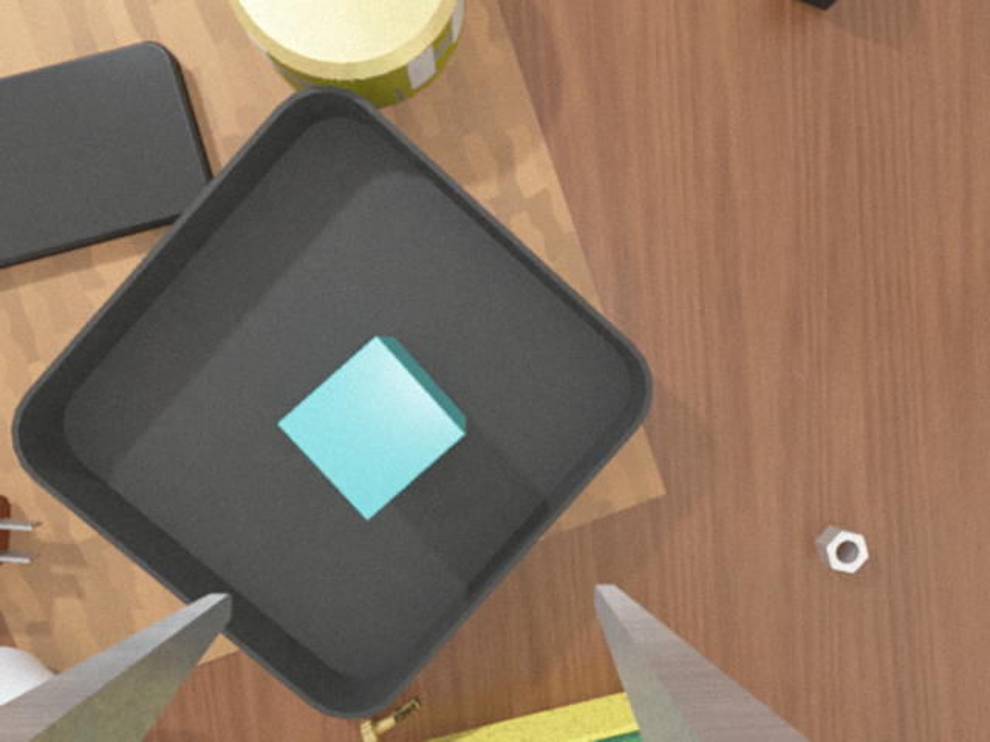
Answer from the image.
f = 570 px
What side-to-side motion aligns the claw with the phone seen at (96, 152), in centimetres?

12.8 centimetres left

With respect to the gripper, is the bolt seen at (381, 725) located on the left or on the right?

left

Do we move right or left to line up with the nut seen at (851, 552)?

right

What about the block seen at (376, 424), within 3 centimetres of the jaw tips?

nope

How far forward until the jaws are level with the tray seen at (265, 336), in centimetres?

7.1 centimetres

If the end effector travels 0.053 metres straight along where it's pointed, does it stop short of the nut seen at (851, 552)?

yep

